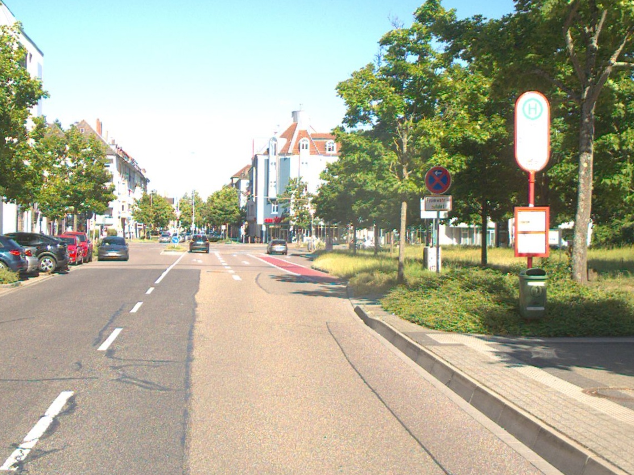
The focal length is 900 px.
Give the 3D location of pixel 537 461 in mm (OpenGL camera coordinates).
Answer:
(1588, -1548, -6649)

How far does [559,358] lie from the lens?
1094cm

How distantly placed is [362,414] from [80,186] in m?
50.5

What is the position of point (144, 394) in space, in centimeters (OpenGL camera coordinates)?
(-164, -143, -845)

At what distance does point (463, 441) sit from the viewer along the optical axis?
704 cm

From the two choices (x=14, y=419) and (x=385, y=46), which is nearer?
(x=14, y=419)

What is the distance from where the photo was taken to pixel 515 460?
6.56 m

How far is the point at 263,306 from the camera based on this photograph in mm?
19671

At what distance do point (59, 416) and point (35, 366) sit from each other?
271 cm

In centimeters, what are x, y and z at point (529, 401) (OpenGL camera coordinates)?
(184, -136, -796)

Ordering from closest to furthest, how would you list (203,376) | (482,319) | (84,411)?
(84,411) < (203,376) < (482,319)

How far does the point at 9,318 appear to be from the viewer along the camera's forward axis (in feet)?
51.3

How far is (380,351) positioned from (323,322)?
12.7ft

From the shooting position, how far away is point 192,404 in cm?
801

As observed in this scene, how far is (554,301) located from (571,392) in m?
6.32

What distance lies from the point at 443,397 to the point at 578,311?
5908mm

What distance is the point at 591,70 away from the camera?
16032mm

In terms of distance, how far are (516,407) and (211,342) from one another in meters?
5.92

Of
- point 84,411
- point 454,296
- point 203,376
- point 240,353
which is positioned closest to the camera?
point 84,411

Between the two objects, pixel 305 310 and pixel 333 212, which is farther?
pixel 333 212

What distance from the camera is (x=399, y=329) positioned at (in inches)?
559

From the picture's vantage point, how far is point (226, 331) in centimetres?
1419

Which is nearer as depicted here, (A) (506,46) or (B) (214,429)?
(B) (214,429)
